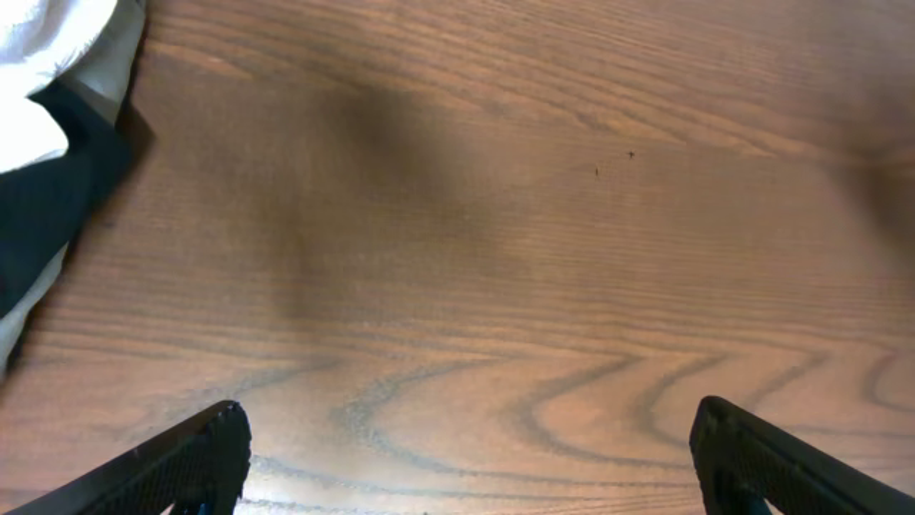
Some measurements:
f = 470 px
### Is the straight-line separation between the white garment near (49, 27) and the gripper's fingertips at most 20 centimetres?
nope

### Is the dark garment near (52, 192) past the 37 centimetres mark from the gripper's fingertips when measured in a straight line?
nope

